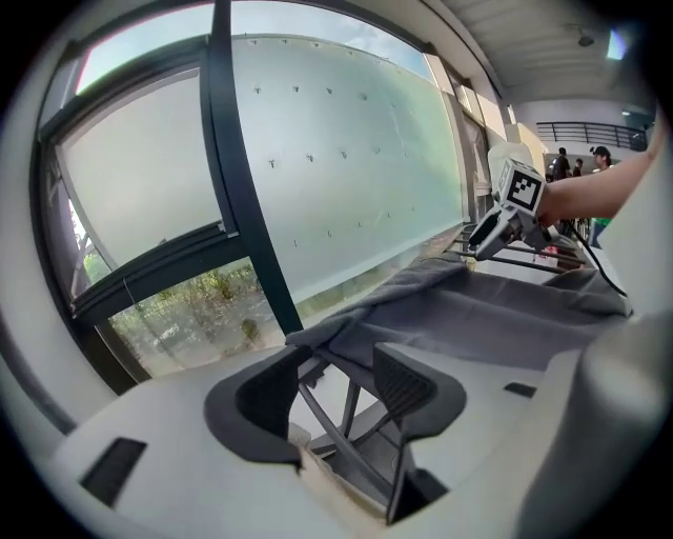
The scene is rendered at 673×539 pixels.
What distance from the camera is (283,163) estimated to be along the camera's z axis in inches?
19.74

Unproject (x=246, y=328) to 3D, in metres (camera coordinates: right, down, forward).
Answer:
(-0.386, 0.254, 0.598)

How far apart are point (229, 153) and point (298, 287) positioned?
52.2 centimetres

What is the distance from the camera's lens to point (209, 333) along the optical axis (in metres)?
0.534

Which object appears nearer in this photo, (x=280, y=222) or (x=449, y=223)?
(x=280, y=222)

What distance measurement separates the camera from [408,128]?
0.721m

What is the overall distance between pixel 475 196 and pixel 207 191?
6.041 feet

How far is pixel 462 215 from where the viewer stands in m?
1.214

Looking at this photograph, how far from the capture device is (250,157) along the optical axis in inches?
17.36

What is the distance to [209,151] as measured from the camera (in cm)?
32.5

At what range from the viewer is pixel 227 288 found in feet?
1.735

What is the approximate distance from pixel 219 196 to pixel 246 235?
0.488ft

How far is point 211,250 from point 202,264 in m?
0.056

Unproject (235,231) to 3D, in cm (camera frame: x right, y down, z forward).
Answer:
(-30.1, -11.3, 41.3)

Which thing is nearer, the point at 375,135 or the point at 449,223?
the point at 375,135

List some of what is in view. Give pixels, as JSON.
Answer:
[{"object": "garment", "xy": [505, 312]}]

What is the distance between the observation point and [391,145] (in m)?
0.696

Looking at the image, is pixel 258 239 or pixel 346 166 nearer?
pixel 258 239
